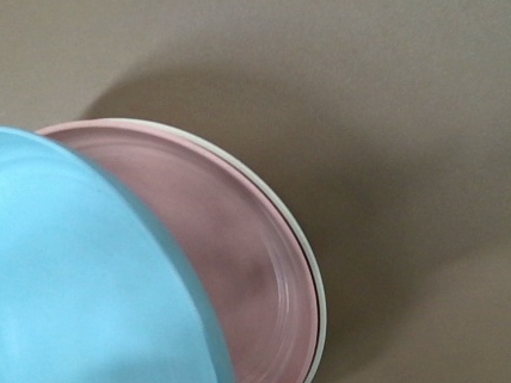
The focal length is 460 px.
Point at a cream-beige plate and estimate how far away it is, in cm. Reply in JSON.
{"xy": [322, 314], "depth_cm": 22.2}
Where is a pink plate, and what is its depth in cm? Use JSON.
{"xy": [240, 253], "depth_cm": 23.3}
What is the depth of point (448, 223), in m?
0.222
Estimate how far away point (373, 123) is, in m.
0.213
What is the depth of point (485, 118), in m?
0.201
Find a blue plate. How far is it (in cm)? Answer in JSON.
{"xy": [36, 323], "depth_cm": 20.7}
